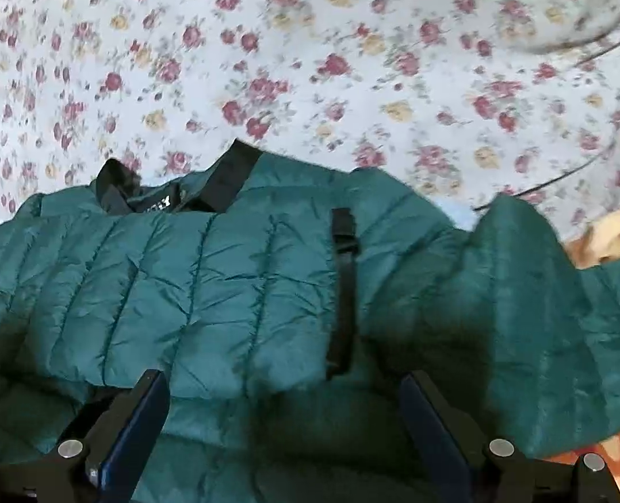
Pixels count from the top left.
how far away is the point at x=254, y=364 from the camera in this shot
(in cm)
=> 20.1 cm
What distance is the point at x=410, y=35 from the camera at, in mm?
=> 319 mm
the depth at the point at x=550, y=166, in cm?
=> 30.7 cm
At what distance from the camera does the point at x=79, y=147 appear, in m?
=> 0.362 m
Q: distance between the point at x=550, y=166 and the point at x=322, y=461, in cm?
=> 35.2 cm
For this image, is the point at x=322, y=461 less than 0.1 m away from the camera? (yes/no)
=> no
